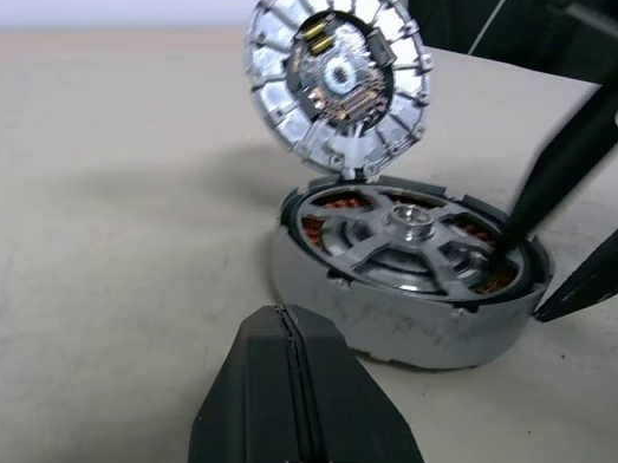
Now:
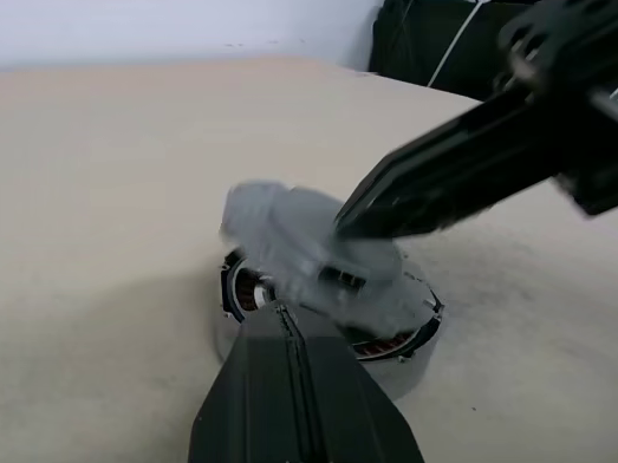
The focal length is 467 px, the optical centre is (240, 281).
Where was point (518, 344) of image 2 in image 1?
hidden
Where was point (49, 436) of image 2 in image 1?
[91, 364]
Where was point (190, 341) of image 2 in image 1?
[241, 277]
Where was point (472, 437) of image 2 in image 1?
[562, 386]
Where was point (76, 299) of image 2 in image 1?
[114, 232]
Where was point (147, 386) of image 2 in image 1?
[196, 319]
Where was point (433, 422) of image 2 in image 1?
[516, 368]
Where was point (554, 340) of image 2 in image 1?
out of view
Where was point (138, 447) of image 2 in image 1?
[191, 379]
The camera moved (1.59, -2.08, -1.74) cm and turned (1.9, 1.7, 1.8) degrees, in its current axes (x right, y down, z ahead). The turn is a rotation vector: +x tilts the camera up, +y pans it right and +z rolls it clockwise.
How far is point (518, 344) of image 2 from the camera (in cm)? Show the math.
Same point in image 1: hidden, so can't triangulate
Depth by eye ~ 20.8 cm
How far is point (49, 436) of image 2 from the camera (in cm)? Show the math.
Same point in image 1: (91, 364)
Lens distortion: small
Without the rotation = (91, 364) rotated by (-1.9, -1.7, -1.8) degrees = (78, 386)
Disparity in y = 386 - 436 = -50 px
Pixels from centre = 386 - 281 = 105 px
Depth = (focal length * move down - pixels from centre * move ahead) / disparity = (467 * (-2.08) - 105 * (-1.74)) / (-50) = (-971.36 - (-182.7)) / (-50) = -788.66 / (-50) = 15.8 cm
